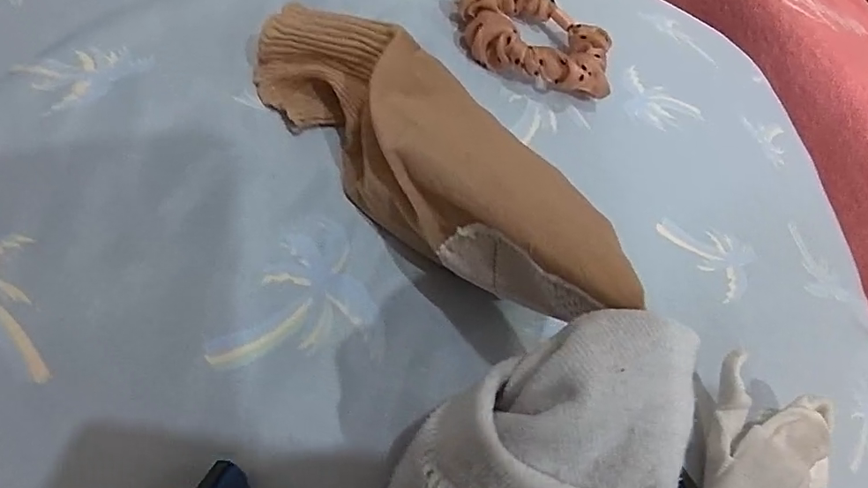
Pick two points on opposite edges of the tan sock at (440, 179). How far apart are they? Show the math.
Real size ≈ 4.5 cm
Opposite edges: (390, 234), (496, 119)
Size in pixels = sqrt((496 - 390)^2 + (234 - 119)^2) = 156 px
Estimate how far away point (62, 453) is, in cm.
10.1
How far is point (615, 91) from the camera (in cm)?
22.7
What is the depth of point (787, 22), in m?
0.334
